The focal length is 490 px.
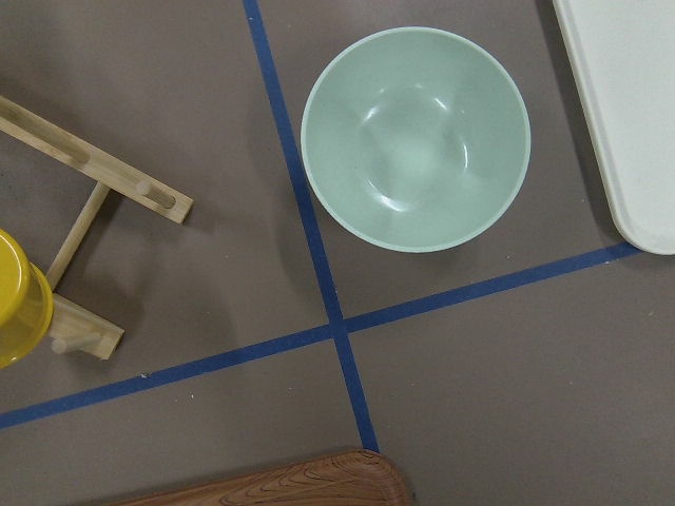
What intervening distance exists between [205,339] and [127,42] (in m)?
0.22

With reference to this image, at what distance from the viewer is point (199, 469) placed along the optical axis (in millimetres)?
331

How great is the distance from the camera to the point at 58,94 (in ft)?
1.14

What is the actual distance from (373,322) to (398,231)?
0.07m

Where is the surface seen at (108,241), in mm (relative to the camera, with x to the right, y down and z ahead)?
(-159, -9, 340)

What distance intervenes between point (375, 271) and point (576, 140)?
6.58 inches

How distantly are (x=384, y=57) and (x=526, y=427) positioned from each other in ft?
0.85

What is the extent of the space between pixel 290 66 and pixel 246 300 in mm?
168

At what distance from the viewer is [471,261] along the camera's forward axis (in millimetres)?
338

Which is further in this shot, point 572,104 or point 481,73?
point 572,104

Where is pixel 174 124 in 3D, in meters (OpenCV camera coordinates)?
(-0.115, -0.092, 0.344)

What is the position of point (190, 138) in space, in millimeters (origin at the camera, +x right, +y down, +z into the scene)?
(-103, -82, 344)

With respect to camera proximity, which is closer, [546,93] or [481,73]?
[481,73]

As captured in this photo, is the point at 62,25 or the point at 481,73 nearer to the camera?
the point at 481,73

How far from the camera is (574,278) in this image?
337 mm

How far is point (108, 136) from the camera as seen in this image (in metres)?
0.34

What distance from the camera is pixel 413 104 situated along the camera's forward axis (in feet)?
1.07

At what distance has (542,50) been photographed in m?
0.34

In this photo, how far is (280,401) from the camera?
334 millimetres

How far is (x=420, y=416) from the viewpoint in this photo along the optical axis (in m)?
0.33

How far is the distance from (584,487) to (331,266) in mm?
227
